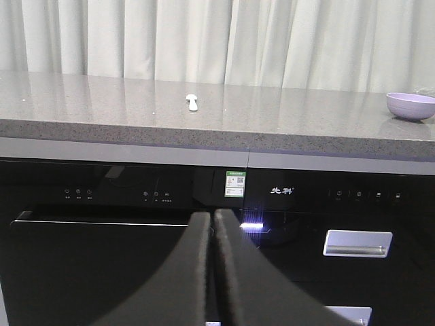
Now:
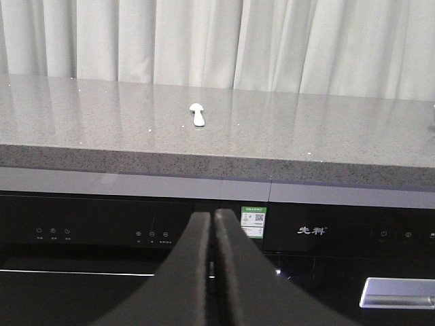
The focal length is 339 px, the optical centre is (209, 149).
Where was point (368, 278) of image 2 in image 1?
[329, 231]
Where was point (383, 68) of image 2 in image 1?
[355, 66]
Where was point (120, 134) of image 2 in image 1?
[130, 116]
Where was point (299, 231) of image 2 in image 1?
[272, 191]
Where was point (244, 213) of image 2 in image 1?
[228, 176]
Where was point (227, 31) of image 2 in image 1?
[218, 34]
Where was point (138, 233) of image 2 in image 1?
[145, 193]
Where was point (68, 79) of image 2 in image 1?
[80, 76]
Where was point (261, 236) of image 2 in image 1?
[242, 195]
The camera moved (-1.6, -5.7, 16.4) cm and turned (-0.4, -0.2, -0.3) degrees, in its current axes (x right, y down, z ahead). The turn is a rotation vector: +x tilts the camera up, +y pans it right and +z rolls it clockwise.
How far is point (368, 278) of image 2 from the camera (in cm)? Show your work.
Match in image 1: (329, 231)
Lens distortion: small
Without the rotation = (329, 231) rotated by (0.4, 0.2, 0.3) degrees = (330, 229)
Disparity in y = 229 - 278 = -49 px
Pixels from centre = 229 - 149 = 80 px
Depth = (focal length · move down - pixels from centre · move ahead) / disparity = (339 · (-5.7) - 80 · 16.4) / (-49) = (-1932.3 - 1312) / (-49) = -3244.3 / (-49) = 66.2 cm
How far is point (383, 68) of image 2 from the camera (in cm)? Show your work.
Match in image 1: (355, 66)
Lens distortion: small
Without the rotation = (355, 66) rotated by (0.4, 0.2, 0.3) degrees = (357, 64)
Disparity in x = 357 - 383 = -26 px
Pixels from centre = 357 - 209 = 148 px
Depth = (focal length · move right - pixels from centre · move ahead) / disparity = (339 · (-1.6) - 148 · 16.4) / (-26) = (-542.4 - 2427.2) / (-26) = -2969.6 / (-26) = 114.2 cm
